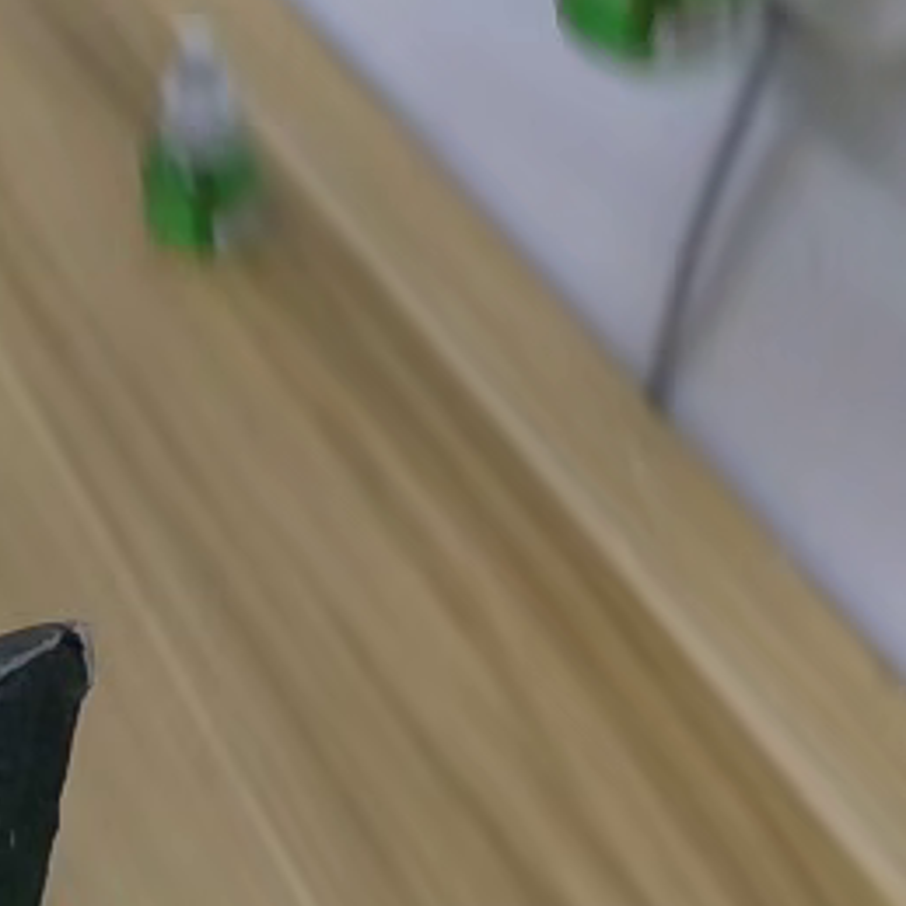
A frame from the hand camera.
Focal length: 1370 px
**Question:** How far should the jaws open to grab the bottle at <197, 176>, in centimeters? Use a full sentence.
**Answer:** The real width of the bottle at <197, 176> is roughly 3 cm.

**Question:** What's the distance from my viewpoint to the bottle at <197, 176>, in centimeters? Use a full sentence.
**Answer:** Seen from the camera, the bottle at <197, 176> lies at a depth of 48 cm.

